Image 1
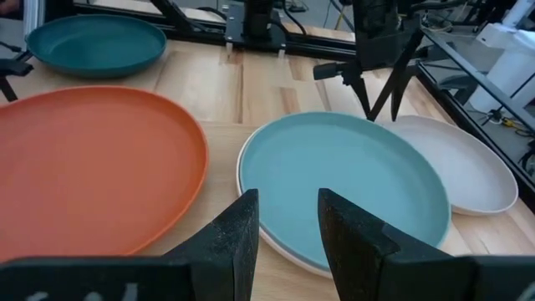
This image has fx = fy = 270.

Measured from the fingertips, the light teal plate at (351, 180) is 18.4 centimeters away.
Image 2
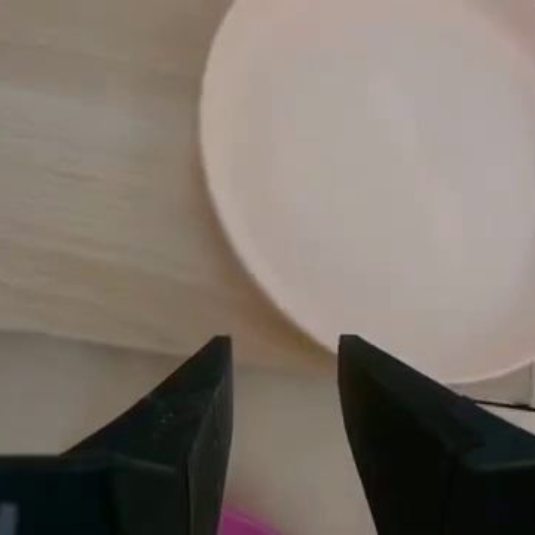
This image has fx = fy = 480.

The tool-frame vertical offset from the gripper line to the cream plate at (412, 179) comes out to 2.1 centimeters up.
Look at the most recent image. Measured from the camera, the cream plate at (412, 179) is 20.1 centimeters away.
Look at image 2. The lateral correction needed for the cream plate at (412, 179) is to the right.
